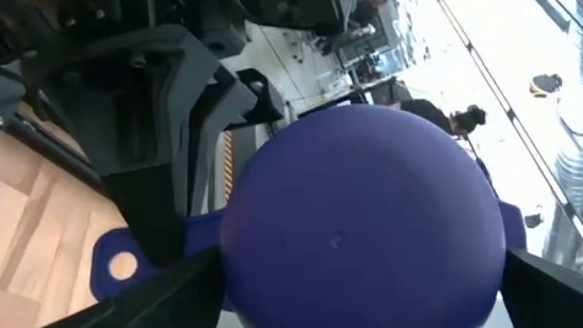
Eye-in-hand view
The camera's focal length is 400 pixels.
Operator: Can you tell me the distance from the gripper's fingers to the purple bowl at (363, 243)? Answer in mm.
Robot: 26
